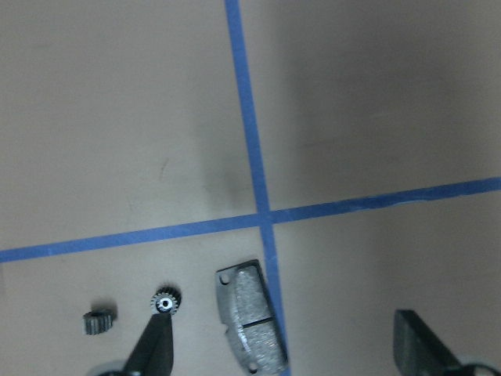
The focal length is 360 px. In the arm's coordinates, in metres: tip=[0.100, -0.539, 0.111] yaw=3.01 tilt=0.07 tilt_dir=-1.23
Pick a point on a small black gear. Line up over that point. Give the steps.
Small black gear: at (98, 321)
Where the gripper would land: (275, 255)
Error right in the image: about -0.134 m
Error up in the image: about -0.045 m
Image right, in the arm's axes = (cos(yaw), sin(yaw)) = (cos(3.01), sin(3.01)) = (-0.991, 0.131)
Image up, in the arm's axes = (-sin(yaw), cos(yaw)) = (-0.131, -0.991)
Move = error right * image right + error up * image up = -0.134 * (-0.991, 0.131) + (-0.045) * (-0.131, -0.991) = (0.139, 0.027) m
New position = tip + move = (0.100, -0.539) + (0.139, 0.027) = (0.239, -0.512) m
Distance to move = sqrt(0.139^2 + 0.027^2) = 0.142 m
Lined up before moving (within 0.02 m)? 0.142 >= 0.02, so no
